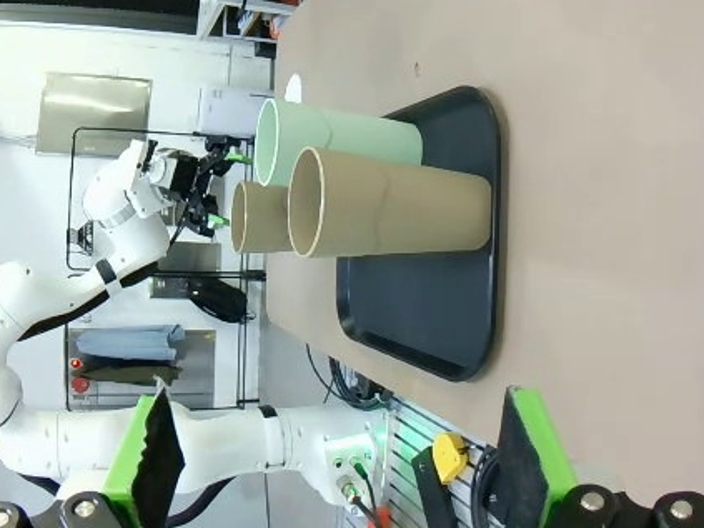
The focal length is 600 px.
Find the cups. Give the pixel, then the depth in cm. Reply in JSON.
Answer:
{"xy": [375, 180], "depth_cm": 44.1}

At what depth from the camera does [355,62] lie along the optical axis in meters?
0.784

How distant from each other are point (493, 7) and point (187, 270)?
12.707 ft

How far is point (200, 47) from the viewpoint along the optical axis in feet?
13.614

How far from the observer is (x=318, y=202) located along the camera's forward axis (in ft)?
1.622

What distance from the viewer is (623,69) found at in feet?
1.179

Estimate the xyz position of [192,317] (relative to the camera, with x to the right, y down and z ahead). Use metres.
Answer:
(-1.136, 0.385, 4.205)

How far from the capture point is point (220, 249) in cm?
424.5

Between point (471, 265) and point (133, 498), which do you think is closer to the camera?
point (133, 498)

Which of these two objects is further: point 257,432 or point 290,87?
point 290,87

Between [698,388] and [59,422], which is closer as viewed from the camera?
[698,388]

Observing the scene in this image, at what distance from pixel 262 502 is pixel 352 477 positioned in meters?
3.913

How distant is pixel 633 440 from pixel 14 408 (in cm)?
86.8

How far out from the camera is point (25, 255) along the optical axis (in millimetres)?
3802

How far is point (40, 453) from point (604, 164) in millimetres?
874

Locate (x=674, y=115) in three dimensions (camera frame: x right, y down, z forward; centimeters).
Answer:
(19.6, -8.8, 32.3)

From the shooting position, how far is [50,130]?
3.799 meters

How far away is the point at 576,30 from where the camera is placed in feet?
1.311
